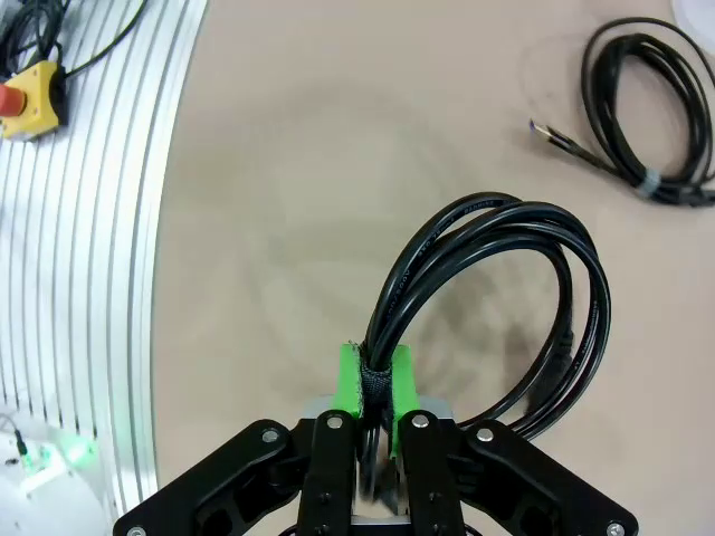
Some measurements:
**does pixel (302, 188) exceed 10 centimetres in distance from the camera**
yes

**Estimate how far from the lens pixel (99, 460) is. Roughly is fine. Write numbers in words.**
thirty-eight centimetres

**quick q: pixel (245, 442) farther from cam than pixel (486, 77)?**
no

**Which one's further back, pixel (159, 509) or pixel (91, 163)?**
pixel (91, 163)

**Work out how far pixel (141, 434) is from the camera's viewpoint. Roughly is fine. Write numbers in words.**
thirty-nine centimetres

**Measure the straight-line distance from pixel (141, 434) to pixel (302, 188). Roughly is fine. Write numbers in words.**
thirty-five centimetres

